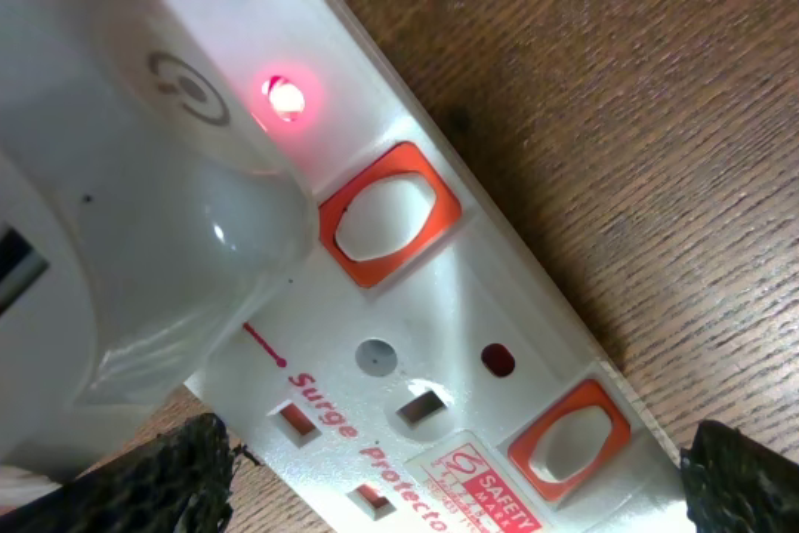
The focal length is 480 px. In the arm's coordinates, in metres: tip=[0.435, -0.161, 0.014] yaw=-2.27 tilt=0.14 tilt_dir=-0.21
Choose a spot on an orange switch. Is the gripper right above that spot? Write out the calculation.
Orange switch: at (579, 434)
Spot straight below the gripper: (460, 441)
Gap right in the image ≈ 0.022 m
Gap up in the image ≈ 0.005 m
Image right, in the arm's axes = (cos(yaw), sin(yaw)) = (cos(-2.27), sin(-2.27)) = (-0.644, -0.765)
Image up, in the arm's axes = (-sin(yaw), cos(yaw)) = (0.765, -0.644)
Move = gap right × image right + gap up × image up = 0.022 × (-0.644, -0.765) + 0.005 × (0.765, -0.644) = (-0.010, -0.020) m
New position = tip + move = (0.435, -0.161) + (-0.010, -0.020) = (0.425, -0.181) m
Length of the move = √((-0.010)² + (-0.020)²) = 0.022 m
Lined up (within 0.02 m)? 0.022 ≥ 0.02, so no
